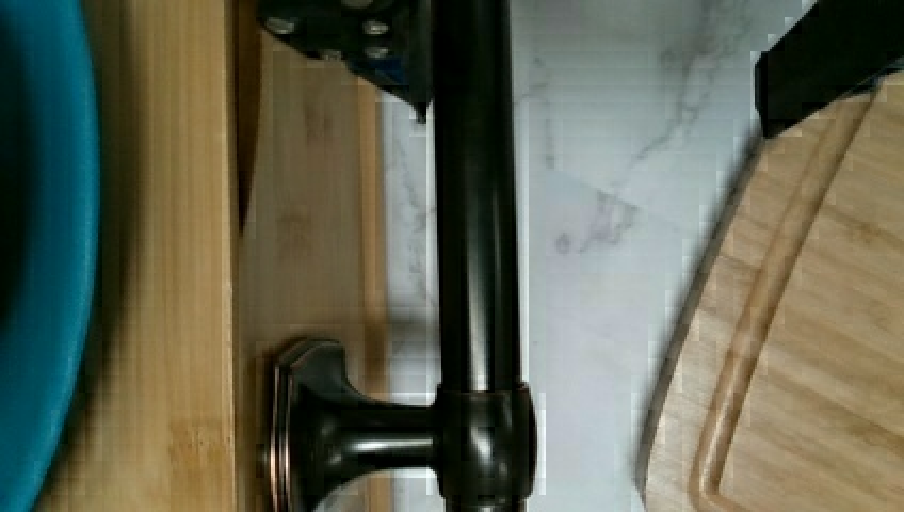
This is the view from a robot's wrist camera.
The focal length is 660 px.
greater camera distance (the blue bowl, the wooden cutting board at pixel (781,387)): the wooden cutting board
